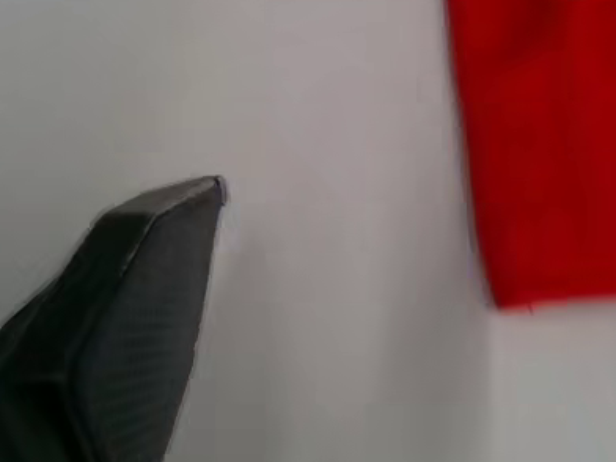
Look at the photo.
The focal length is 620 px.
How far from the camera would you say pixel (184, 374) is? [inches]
around 3.4 inches

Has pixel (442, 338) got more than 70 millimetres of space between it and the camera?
yes

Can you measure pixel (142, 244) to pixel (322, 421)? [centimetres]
around 5.7 centimetres

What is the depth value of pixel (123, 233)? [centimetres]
around 7.2 centimetres

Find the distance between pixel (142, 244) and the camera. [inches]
around 2.8 inches

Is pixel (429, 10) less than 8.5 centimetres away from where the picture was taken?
no

